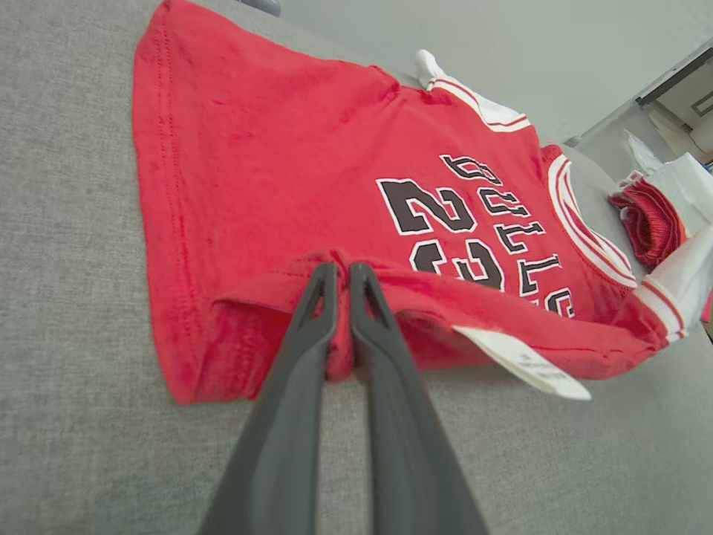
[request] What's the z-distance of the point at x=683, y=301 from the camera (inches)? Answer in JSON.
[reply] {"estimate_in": 10.2}
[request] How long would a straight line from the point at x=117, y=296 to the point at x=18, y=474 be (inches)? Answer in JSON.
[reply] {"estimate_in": 2.5}
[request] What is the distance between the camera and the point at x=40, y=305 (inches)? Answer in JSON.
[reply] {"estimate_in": 4.7}
